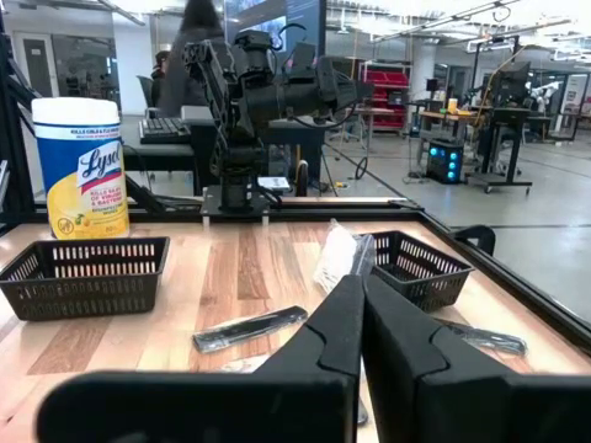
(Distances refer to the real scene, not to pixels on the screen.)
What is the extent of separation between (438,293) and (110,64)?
5140 mm

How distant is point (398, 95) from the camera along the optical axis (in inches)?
208.22

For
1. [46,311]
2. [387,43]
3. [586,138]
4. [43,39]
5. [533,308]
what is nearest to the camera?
[46,311]

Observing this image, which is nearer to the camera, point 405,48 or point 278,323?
point 278,323

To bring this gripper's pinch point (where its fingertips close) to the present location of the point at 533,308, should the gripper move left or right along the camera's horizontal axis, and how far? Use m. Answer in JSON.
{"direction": "right", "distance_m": 0.278}

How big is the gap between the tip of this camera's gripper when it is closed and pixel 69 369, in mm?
350

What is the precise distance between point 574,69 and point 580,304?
416.7cm

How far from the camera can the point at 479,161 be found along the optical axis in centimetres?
518.9

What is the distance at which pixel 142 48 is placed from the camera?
15.428 ft

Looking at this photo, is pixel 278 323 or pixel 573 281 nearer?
pixel 278 323

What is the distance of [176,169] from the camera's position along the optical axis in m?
1.139

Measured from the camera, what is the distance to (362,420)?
306mm

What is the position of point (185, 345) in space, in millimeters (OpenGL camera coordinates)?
(-107, -122, -399)

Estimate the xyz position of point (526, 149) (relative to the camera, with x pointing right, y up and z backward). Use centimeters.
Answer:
(363.3, 113.3, -602.8)

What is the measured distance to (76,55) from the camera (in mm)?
4587

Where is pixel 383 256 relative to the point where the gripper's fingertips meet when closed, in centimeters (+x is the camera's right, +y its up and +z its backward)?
(11.3, -3.3, -47.8)

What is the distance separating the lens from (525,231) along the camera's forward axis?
332.2 cm

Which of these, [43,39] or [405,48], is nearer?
[43,39]

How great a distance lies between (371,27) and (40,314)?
5339mm

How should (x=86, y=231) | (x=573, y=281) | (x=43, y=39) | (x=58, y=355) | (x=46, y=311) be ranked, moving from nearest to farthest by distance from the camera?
(x=58, y=355), (x=46, y=311), (x=86, y=231), (x=573, y=281), (x=43, y=39)

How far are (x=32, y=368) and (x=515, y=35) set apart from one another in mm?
5813

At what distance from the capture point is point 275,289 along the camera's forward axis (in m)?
0.516

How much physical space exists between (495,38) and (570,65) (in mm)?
1103

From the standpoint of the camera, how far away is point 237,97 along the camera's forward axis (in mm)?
670

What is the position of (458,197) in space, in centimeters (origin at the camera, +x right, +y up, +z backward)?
(179.9, 26.4, -428.5)

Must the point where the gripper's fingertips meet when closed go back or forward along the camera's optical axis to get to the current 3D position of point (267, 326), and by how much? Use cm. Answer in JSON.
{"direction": "forward", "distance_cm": 32.1}

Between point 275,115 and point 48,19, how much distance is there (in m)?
5.030
